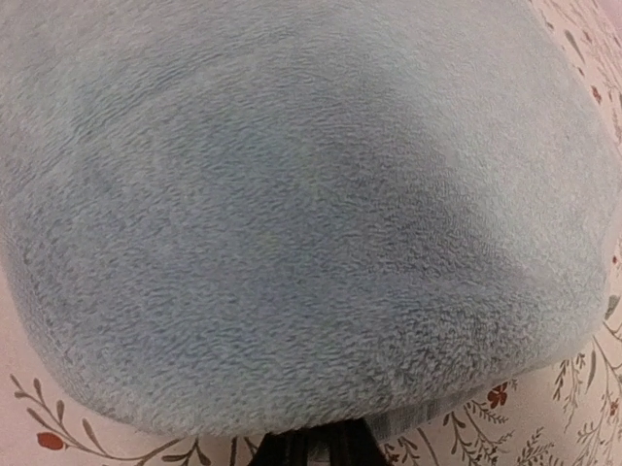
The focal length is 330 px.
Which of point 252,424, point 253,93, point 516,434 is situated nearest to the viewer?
point 252,424

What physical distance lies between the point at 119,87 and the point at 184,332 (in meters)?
0.078

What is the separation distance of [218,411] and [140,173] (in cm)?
7.0

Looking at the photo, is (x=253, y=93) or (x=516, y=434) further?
(x=516, y=434)

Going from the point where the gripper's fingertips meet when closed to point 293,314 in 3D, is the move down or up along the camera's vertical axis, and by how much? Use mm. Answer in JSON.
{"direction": "up", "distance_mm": 29}

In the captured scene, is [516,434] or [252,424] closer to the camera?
[252,424]

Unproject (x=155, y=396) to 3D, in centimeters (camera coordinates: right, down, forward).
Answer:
(-4.2, 4.5, 7.5)

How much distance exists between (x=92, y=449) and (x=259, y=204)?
0.098m

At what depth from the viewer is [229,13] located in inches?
3.92

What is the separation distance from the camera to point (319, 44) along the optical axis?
0.107 metres

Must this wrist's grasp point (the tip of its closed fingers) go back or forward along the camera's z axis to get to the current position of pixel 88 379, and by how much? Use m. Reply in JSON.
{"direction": "back", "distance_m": 0.021}

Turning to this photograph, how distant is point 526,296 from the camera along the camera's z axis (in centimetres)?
11.1

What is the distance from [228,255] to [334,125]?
0.174 feet

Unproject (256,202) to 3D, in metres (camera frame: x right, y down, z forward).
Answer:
(-0.016, -0.008, 0.094)

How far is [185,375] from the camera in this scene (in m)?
0.078

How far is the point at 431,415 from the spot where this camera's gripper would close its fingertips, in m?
0.049

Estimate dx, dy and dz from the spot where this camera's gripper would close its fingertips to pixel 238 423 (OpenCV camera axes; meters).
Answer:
(-0.021, 0.000, -0.016)

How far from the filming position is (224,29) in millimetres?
98

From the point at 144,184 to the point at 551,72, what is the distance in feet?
0.755

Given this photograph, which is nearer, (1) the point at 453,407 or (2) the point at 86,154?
(2) the point at 86,154

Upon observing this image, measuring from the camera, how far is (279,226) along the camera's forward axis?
9.5cm

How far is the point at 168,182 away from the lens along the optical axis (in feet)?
0.290

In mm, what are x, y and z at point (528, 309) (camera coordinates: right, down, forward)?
(85, 31, 109)

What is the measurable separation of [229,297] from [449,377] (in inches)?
2.82

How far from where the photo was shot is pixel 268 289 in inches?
3.54

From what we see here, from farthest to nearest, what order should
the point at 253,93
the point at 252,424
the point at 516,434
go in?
the point at 516,434
the point at 253,93
the point at 252,424

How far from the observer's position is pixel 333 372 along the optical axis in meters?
0.085
